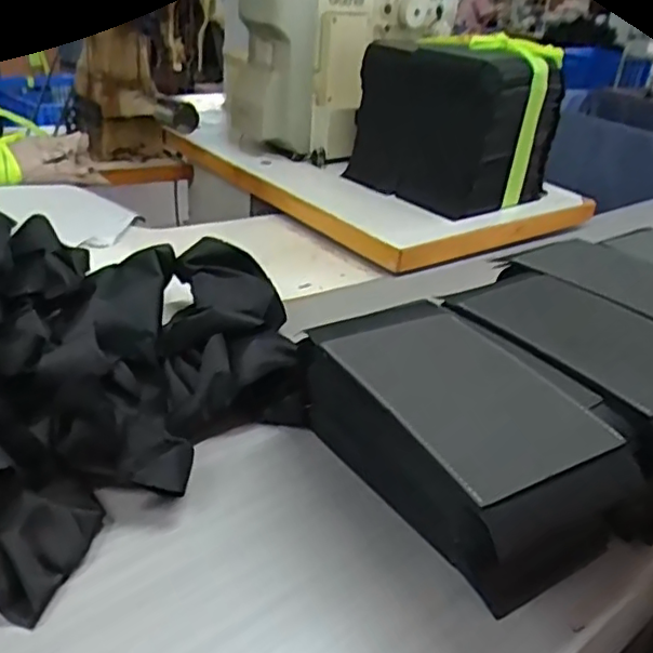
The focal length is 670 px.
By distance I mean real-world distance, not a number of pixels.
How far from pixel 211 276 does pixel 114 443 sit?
30.7 centimetres

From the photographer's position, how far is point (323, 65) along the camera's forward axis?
136.1cm

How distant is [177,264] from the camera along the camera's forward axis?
0.90m

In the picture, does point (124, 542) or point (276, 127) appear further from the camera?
point (276, 127)

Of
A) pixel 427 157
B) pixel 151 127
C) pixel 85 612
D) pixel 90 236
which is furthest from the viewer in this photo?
pixel 151 127

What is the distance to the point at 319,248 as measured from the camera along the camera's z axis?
3.933 ft

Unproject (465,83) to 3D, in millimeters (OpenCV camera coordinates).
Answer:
(234, -409, 1123)

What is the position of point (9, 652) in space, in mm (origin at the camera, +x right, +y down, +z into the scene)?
(-230, 236, 483)

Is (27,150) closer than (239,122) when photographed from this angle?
Yes

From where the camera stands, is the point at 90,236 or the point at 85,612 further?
the point at 90,236

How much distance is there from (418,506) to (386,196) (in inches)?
31.50

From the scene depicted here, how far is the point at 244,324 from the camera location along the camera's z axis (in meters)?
0.74

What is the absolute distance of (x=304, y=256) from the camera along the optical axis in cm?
119.8

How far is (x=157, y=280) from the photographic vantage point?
828 mm

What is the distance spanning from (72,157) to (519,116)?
0.86 metres

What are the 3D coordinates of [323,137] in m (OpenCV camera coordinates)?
(-0.006, -0.401, 1.419)

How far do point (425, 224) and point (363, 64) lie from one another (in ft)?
1.17

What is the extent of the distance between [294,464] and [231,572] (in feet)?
0.46

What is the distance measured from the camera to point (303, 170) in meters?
1.39

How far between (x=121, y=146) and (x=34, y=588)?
1231 millimetres

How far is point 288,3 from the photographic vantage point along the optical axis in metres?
1.27

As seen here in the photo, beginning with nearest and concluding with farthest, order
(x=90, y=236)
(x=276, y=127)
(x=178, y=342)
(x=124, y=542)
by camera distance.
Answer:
(x=124, y=542) < (x=178, y=342) < (x=90, y=236) < (x=276, y=127)

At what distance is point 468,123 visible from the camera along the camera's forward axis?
1.14 meters
